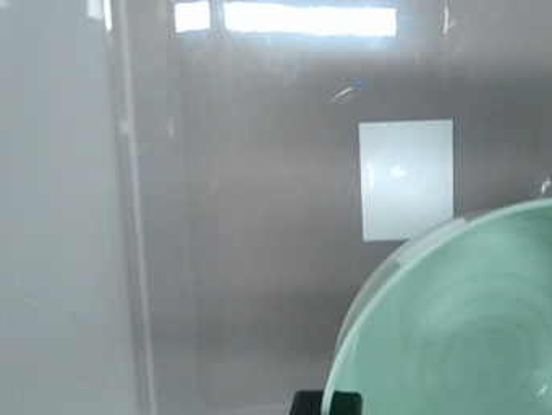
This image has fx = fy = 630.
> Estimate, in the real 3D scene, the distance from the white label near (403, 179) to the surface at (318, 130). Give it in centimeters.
3.7 cm
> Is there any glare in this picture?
Yes, bright light reflects off the shiny surface near the top of the picture.
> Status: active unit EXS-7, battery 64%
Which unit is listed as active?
The active unit is EXS-7.
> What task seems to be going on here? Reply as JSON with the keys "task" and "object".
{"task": "handling or moving an object", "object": "green bowl"}
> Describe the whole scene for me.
A light green bowl sits at the lower right, partly cut off by the edge of the photo, with a black piece that is probably part of the gripper at its rim. Behind it is a shiny grey surface with a flat white rectangle on it. A paler grey area runs down the left side.
